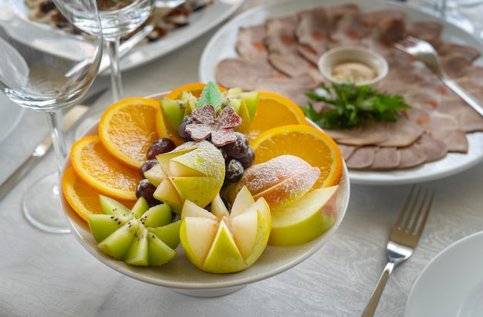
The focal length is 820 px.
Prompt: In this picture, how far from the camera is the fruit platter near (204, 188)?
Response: 58cm.

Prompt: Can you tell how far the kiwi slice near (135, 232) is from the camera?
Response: 57cm.

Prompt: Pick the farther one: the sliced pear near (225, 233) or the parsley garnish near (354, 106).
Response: The parsley garnish.

